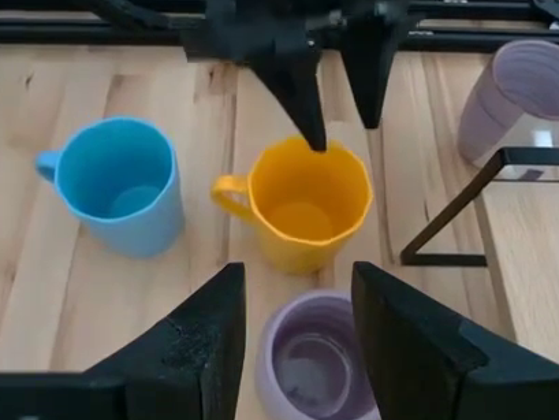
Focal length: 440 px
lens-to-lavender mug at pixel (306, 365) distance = 13.8 inches.
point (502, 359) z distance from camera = 2.5 inches.
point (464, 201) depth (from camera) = 11.3 inches.
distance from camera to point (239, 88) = 18.8 inches.
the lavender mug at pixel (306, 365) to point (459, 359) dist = 12.0 inches.
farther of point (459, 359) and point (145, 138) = Point (145, 138).
